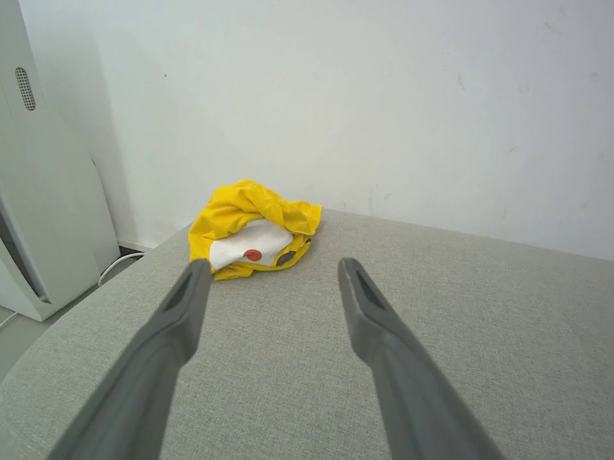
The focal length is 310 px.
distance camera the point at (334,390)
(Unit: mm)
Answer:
Approximately 259 mm
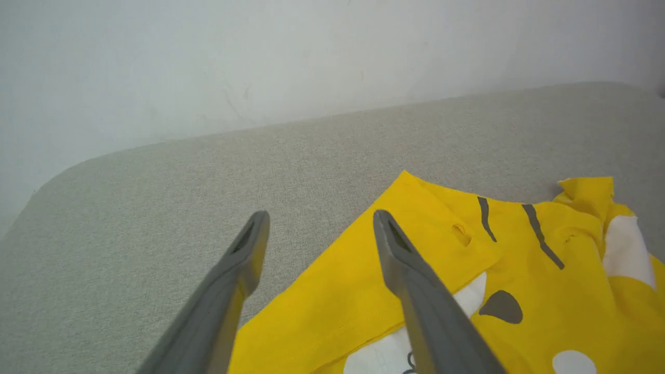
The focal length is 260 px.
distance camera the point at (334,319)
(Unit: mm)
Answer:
Approximately 182 mm
